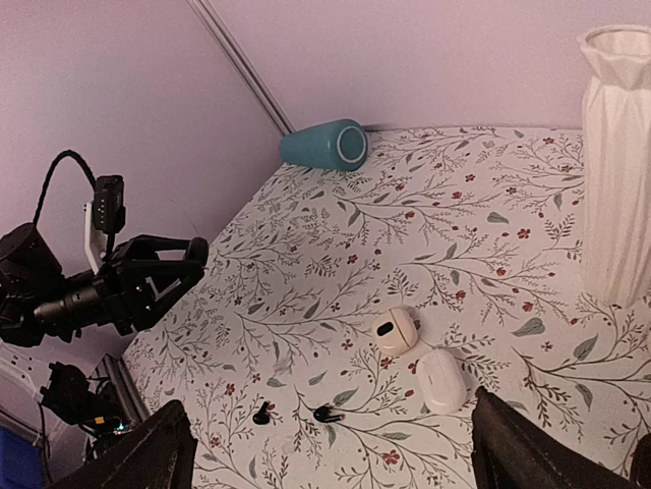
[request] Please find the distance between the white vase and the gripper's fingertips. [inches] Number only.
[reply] 9.3
